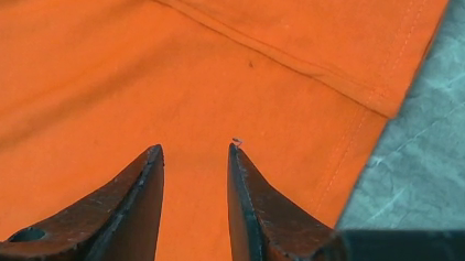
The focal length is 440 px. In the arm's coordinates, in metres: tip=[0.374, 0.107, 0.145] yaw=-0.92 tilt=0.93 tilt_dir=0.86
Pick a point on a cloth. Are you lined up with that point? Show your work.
Cloth: pixel (69, 6)
Going straight down, the gripper lands at: (259, 137)
Error right in the image: about -0.136 m
Error up in the image: about 0.092 m
Image right, in the arm's axes = (cos(yaw), sin(yaw)) = (cos(-0.92), sin(-0.92)) = (0.606, -0.796)
Image up, in the arm's axes = (-sin(yaw), cos(yaw)) = (0.796, 0.606)
Move = error right * image right + error up * image up = -0.136 * (0.606, -0.796) + 0.092 * (0.796, 0.606) = (-0.009, 0.164) m
Goal = tip + move = (0.374, 0.107) + (-0.009, 0.164) = (0.365, 0.271) m
Length of the move = sqrt((-0.009)^2 + 0.164^2) = 0.164 m
Lined up (within 0.02 m)? 0.164 >= 0.02, so no
